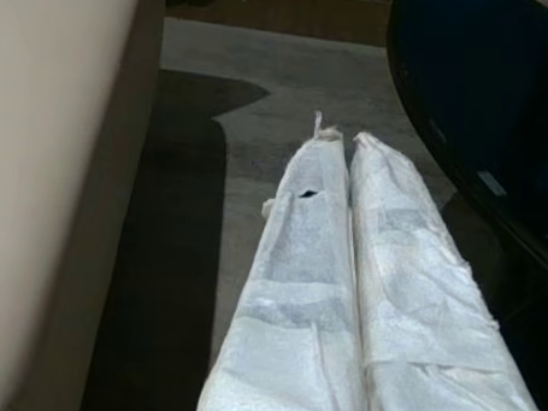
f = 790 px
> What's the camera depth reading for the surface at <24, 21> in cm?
62.9 cm.
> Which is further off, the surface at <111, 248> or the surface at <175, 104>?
The surface at <175, 104>.
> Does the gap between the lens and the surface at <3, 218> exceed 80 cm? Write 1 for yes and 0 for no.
0
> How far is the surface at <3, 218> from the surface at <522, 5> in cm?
58.3 cm.
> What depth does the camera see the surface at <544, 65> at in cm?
71.6 cm.
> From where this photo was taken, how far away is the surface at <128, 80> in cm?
69.9 cm.
